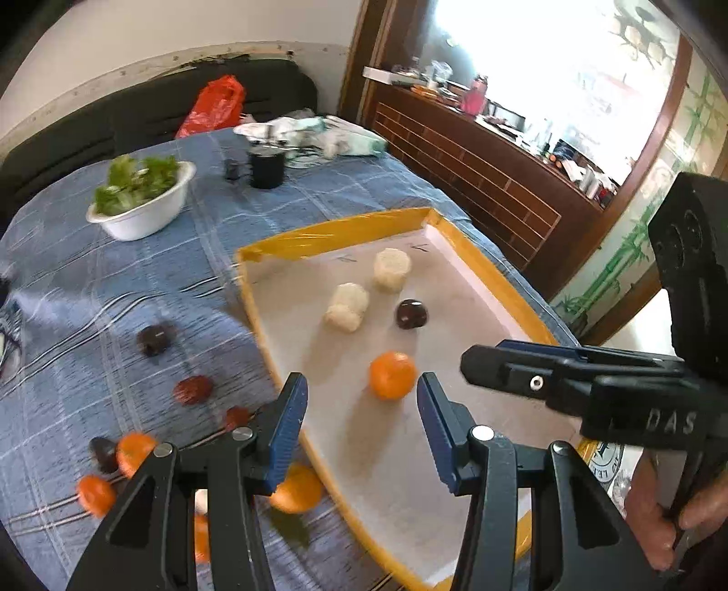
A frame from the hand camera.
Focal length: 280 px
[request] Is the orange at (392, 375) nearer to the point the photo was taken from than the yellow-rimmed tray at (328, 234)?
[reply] yes
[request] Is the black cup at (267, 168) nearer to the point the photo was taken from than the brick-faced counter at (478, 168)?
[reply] yes
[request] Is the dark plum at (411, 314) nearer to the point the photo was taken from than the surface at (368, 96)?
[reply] yes
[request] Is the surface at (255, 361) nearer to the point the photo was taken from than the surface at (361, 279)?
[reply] yes
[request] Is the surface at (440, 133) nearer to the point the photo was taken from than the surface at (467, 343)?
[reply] no
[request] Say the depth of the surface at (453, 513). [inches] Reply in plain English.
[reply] Roughly 6.3 in from the viewpoint.
